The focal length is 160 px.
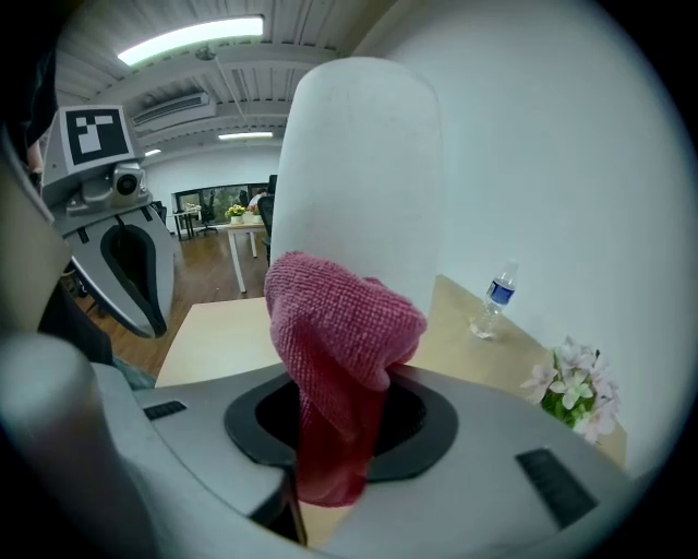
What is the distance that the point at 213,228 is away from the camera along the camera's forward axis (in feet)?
12.741

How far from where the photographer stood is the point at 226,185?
364.2cm

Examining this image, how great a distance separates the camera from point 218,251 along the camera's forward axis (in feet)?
9.226

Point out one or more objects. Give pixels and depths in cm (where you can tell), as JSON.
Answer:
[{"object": "water bottle", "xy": [491, 297]}, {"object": "white cylindrical shade", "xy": [361, 164]}, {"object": "pink cloth", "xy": [340, 328], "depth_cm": 6.0}]

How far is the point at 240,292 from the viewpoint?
1.722m

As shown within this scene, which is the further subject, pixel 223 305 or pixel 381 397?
pixel 223 305

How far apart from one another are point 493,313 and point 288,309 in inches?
20.09

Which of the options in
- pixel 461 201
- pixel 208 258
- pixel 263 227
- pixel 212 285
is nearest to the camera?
pixel 461 201

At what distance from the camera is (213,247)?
3020 millimetres

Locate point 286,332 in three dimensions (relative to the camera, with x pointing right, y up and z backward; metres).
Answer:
(-0.024, -0.023, -0.064)

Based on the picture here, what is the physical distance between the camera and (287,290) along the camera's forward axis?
71 millimetres

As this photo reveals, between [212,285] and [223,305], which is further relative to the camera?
[212,285]

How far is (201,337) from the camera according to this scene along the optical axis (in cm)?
31.7

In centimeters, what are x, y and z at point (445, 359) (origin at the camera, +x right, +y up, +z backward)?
(23.8, -19.5, -32.6)

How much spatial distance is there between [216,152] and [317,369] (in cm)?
558.4

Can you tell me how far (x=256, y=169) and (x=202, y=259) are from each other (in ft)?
9.518

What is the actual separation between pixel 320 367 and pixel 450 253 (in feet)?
2.678

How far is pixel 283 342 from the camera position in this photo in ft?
0.209
